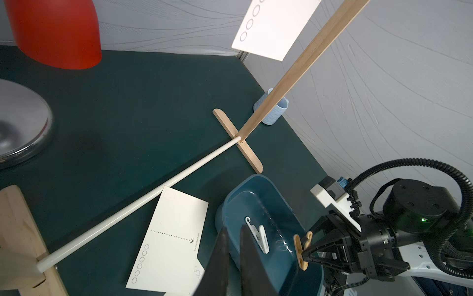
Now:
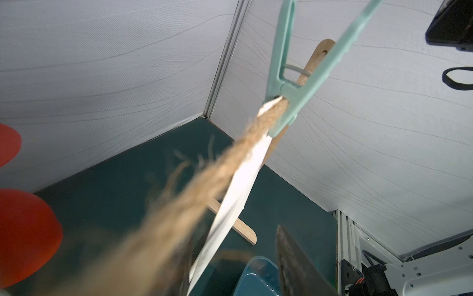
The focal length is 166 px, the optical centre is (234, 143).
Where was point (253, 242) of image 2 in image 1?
[259, 171]
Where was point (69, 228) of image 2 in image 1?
[102, 87]
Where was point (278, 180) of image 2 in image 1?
[296, 139]
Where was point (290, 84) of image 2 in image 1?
moved
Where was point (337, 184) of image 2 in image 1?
[355, 161]
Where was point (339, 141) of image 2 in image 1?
[375, 114]
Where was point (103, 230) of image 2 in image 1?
[130, 102]
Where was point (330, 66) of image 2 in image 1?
moved
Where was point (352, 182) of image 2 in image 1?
[372, 162]
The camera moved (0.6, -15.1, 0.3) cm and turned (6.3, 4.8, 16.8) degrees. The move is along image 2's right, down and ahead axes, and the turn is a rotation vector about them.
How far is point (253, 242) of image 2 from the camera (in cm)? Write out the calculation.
Match in image 1: (259, 171)
Lens distortion: small, but non-square pixels can throw off triangulation
Depth by eye ≈ 46.1 cm
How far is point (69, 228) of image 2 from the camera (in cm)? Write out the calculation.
Match in image 1: (102, 87)
Lens distortion: small, but non-square pixels can throw off triangulation
Depth by eye ≈ 34.5 cm
